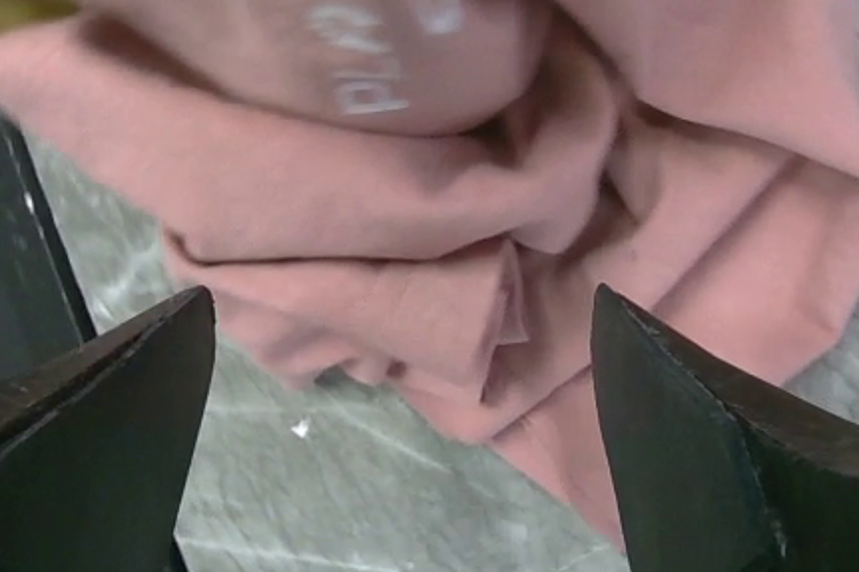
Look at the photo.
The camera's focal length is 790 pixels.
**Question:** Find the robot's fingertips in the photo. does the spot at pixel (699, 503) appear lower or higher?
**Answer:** lower

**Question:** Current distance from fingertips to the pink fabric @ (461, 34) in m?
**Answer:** 0.052 m

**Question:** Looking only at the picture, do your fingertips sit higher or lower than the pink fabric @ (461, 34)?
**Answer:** lower

